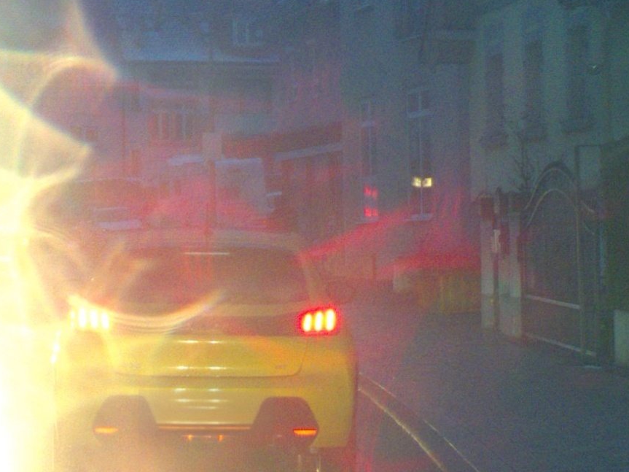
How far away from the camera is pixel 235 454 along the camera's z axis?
512 inches

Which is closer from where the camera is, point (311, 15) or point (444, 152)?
point (444, 152)

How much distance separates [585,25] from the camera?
3192 cm

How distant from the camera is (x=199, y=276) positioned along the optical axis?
13161 millimetres

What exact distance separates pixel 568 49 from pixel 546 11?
1.40m

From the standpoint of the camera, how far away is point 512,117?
36093mm

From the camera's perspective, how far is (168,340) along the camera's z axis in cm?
1304

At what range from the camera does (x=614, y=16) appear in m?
30.4

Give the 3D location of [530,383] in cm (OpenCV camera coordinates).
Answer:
(180, 122, 2093)

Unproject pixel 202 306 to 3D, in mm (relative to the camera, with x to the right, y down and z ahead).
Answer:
(-587, 365, 13103)

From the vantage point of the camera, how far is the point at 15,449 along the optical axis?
42.5 ft

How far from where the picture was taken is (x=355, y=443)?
43.2 feet

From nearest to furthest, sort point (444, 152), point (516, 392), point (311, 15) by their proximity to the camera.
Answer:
point (516, 392) < point (444, 152) < point (311, 15)

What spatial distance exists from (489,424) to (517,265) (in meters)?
12.0

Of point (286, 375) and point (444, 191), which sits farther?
point (444, 191)

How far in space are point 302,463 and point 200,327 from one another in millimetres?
889

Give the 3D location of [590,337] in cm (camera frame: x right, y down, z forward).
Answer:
(272, 100, 2472)

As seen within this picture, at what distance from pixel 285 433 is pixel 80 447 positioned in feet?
3.55

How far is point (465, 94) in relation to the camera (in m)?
44.5

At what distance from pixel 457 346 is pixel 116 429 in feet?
46.0

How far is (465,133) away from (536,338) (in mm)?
17537

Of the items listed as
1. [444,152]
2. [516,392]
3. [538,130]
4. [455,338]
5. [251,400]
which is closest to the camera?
[251,400]
